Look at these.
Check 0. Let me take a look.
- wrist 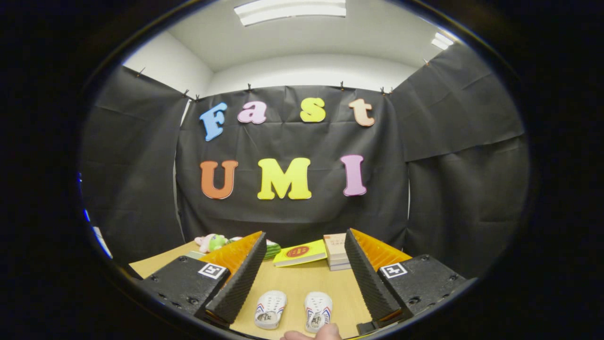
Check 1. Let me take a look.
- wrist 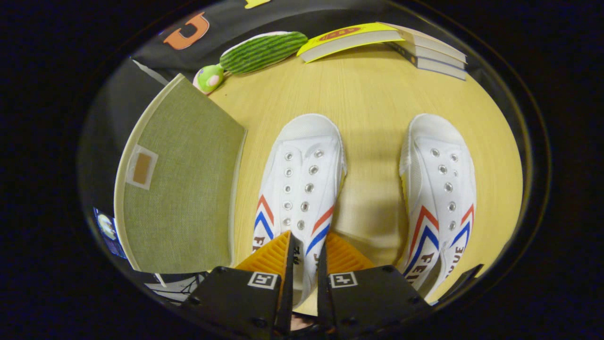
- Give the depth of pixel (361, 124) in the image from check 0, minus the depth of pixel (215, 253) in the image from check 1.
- 79.0 cm
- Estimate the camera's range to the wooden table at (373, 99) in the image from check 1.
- 20.1 cm
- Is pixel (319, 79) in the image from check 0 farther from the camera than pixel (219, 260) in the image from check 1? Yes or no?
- yes
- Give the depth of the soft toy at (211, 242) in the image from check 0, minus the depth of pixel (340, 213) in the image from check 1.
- 44.9 cm
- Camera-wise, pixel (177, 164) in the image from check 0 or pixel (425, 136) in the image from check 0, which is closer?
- pixel (425, 136) in the image from check 0
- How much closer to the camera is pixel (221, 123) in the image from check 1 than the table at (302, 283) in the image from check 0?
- 26.8 cm
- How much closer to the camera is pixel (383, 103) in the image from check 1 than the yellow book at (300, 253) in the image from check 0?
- 46.7 cm
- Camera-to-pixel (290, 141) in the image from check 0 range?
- 96.1 cm
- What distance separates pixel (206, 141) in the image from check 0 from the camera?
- 93.6 cm
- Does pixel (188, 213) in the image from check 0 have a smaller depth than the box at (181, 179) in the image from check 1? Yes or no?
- no
